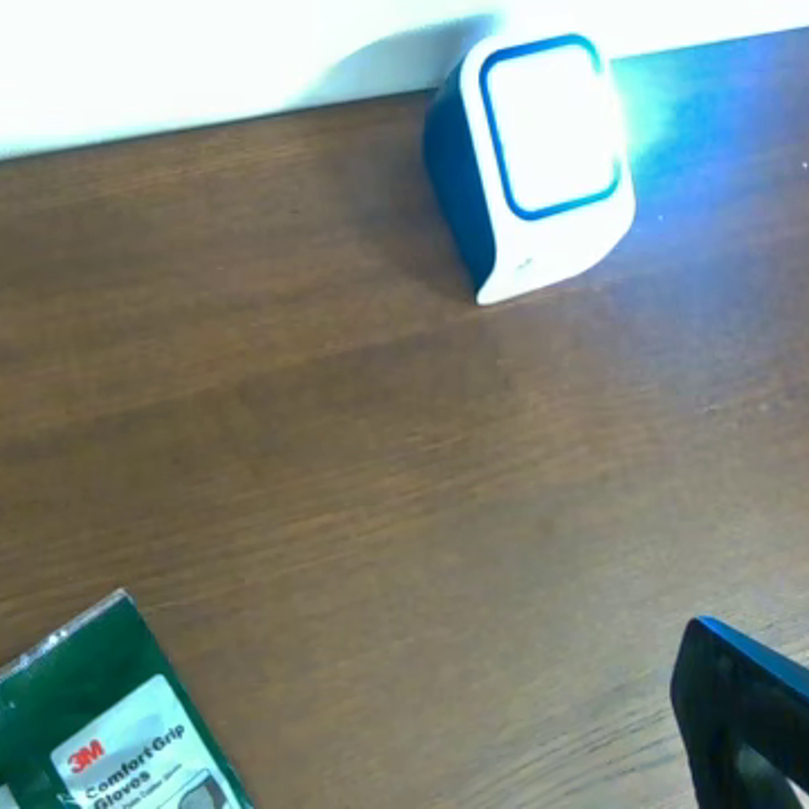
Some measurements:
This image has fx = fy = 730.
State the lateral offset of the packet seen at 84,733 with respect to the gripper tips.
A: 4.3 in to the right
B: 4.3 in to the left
B
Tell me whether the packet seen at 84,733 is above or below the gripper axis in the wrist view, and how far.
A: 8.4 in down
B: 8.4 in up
A
